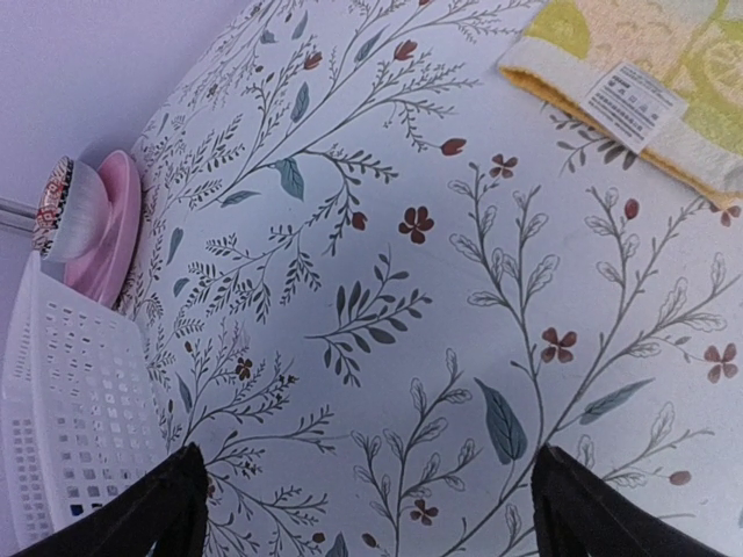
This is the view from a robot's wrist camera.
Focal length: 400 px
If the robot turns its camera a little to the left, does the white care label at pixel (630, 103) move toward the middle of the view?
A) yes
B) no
B
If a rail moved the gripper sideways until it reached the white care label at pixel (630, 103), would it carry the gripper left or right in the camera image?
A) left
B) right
B
